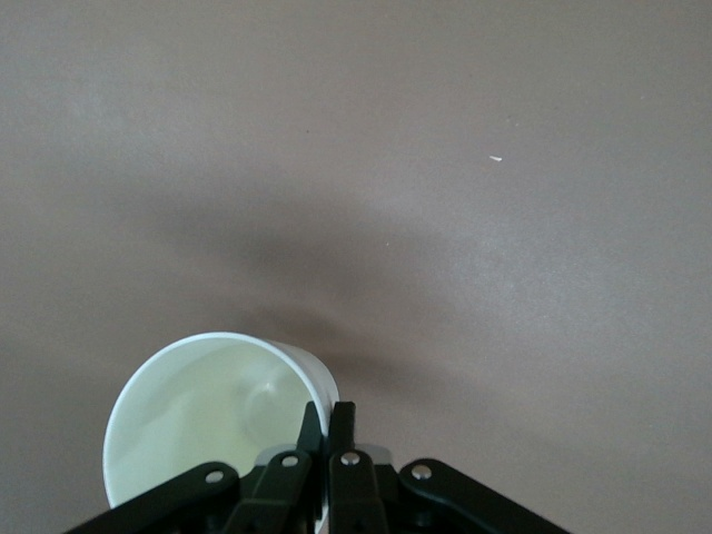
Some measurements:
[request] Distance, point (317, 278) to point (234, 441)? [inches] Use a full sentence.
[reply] The 3D distance between point (317, 278) and point (234, 441) comes to 3.6 inches.
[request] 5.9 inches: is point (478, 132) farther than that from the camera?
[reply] yes
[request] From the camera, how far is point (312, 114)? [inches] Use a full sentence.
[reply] Point (312, 114) appears at a camera distance of 9.3 inches.
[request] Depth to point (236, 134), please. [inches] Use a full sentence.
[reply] The camera depth at point (236, 134) is 9.5 inches.
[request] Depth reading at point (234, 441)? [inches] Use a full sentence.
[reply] Along the camera's viewing axis, point (234, 441) is 8.3 inches out.
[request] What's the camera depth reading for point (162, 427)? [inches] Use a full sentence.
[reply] The range from the camera to point (162, 427) is 6.9 inches.
